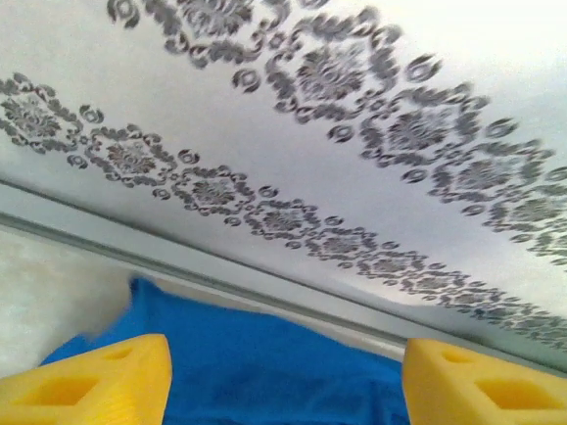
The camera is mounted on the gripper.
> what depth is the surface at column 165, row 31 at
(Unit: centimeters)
16.7 cm
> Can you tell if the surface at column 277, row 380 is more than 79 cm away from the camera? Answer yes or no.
No
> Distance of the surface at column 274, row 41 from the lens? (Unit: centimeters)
16.6 cm
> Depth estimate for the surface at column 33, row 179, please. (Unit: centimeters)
28.0 cm
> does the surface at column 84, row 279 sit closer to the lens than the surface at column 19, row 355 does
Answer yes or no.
No
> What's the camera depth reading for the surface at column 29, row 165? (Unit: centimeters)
26.7 cm
